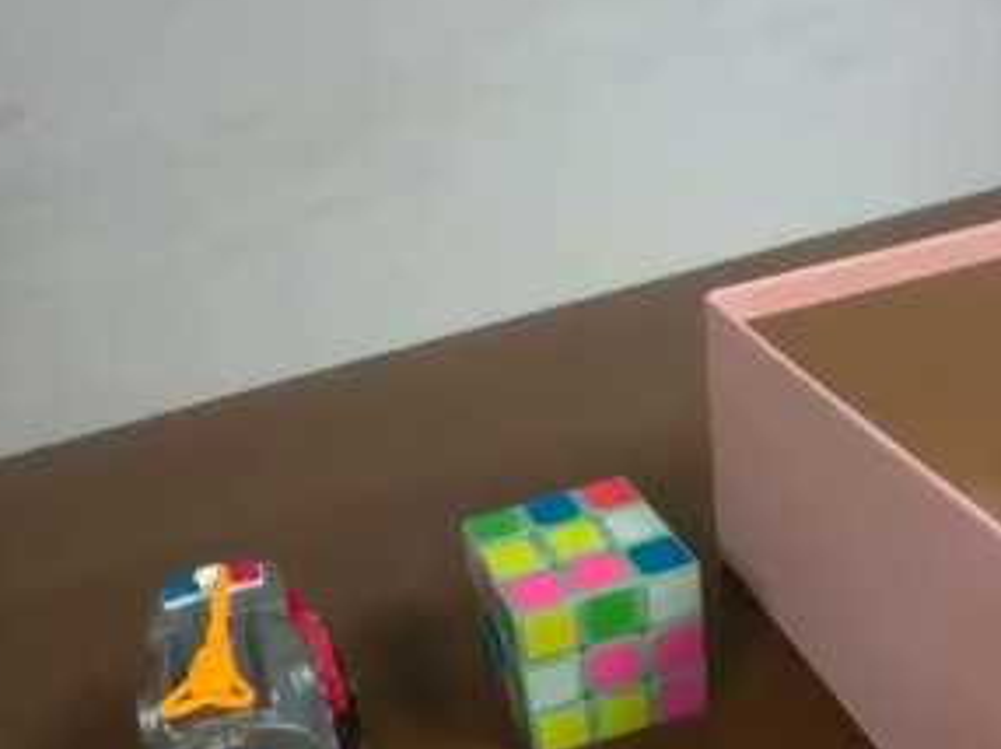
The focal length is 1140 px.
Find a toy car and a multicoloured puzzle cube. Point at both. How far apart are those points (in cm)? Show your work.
Toy car: pixel (253, 736), depth ≈ 29.0 cm
Multicoloured puzzle cube: pixel (579, 561), depth ≈ 33.6 cm
Difference across the image ≈ 10.0 cm
Depth difference = 33.6 − 29.0 = 4.6 cm
Straight-line distance = √(difference across the image² + depth difference²) = √(10.0² + 4.6²) = 11.0 cm
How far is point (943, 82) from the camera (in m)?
0.643
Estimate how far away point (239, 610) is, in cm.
32.5
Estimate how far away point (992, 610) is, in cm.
24.7
